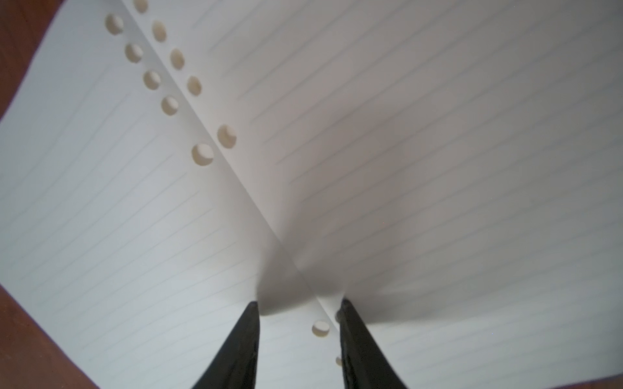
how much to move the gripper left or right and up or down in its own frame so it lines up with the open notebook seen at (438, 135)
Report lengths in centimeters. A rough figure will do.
right: 4 centimeters and up: 7 centimeters
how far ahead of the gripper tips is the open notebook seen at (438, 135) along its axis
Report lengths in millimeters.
9 millimeters
